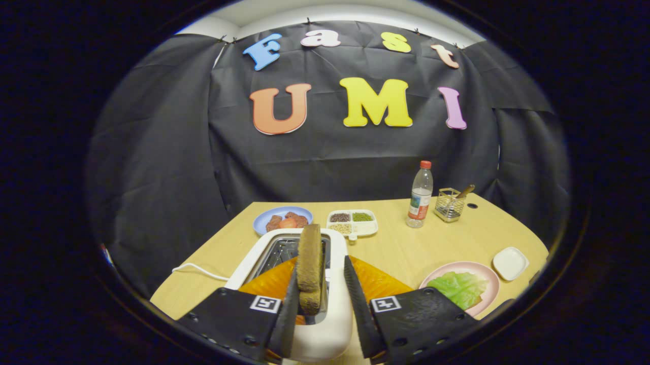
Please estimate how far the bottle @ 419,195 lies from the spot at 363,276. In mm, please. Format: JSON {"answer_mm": 405}
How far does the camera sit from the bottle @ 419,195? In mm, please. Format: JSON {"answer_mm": 427}
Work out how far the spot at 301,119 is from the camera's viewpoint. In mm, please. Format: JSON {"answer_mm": 718}
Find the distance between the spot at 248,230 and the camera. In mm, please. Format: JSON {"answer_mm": 499}
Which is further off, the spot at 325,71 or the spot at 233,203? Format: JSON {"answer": "spot at 233,203"}
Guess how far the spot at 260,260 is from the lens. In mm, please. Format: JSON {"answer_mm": 156}
